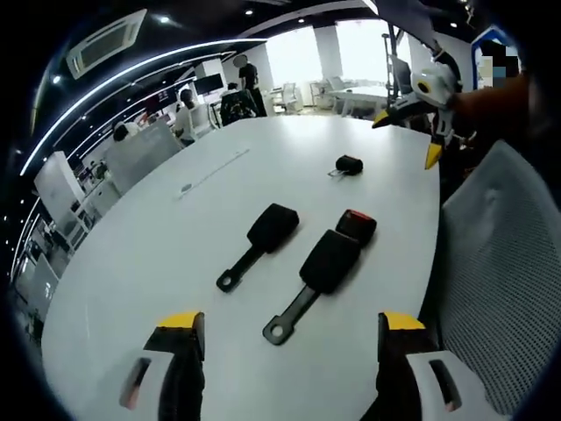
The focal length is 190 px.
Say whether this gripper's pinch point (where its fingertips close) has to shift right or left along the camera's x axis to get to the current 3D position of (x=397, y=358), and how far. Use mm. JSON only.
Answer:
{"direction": "right", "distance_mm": 43}

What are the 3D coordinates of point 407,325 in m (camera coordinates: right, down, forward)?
(0.063, 0.055, 0.075)

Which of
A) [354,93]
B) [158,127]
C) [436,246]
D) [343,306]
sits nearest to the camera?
[343,306]

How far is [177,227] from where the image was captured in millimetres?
354

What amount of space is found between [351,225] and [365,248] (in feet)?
0.129

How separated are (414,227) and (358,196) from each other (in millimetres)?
116

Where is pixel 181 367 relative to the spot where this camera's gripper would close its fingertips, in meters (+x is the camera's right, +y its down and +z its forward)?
(-0.046, -0.002, -0.068)

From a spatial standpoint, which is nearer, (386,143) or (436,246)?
(436,246)

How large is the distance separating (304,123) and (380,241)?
0.622m

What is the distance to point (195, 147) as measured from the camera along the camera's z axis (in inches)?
30.52

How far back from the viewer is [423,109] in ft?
0.766

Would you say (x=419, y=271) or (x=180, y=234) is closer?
(x=419, y=271)

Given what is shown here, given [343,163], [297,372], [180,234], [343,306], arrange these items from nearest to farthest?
[297,372], [343,306], [180,234], [343,163]

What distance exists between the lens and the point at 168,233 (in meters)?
0.345

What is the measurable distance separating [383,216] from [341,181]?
121mm

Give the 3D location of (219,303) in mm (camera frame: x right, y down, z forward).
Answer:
(-95, 106, 222)

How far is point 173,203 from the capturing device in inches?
17.07

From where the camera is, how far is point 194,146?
0.796 m

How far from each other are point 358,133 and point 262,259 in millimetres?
509

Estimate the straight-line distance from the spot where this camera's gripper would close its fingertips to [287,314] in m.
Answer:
0.092

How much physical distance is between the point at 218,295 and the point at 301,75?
4871 millimetres

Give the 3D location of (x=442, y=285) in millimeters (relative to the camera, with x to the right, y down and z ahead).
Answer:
(206, 83, 179)

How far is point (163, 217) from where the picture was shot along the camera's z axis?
0.396m

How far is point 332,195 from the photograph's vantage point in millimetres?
330

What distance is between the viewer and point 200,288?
242 mm

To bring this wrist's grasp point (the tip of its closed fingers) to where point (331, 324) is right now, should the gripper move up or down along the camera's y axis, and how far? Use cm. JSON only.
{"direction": "down", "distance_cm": 5.3}
